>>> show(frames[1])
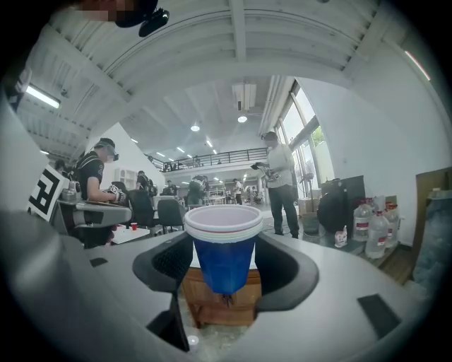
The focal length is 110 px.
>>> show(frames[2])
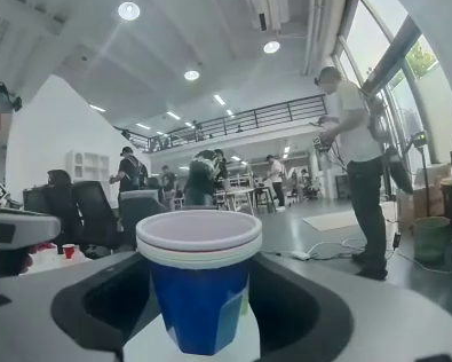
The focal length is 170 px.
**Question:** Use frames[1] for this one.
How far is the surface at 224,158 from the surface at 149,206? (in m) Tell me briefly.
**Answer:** About 5.80 meters apart.

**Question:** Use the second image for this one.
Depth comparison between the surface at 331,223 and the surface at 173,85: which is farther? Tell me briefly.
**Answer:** The surface at 173,85.

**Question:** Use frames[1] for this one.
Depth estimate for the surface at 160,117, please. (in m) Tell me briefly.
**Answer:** Approximately 5.03 meters.

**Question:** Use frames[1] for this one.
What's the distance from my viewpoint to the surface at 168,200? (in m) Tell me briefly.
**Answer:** Roughly 1.44 meters.

